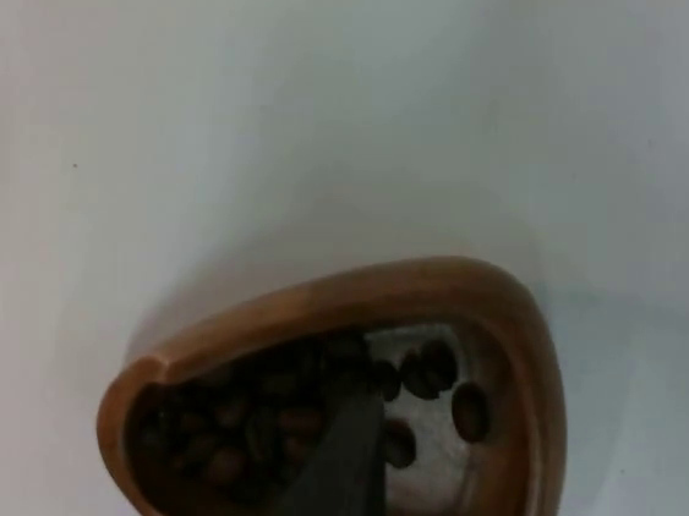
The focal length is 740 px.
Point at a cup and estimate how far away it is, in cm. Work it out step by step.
Pixel: (490, 297)
Edges: (109, 387), (562, 387)
Apparent span = 562 − 109 = 453 px
Physical span ≈ 9.5 cm
Distance from the camera = focal length × physical span / apparent span = 740 × 9.5 / 453 = 15.5 cm
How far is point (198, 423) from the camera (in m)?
0.162
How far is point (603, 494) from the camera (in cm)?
17.3
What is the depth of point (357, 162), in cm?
16.7
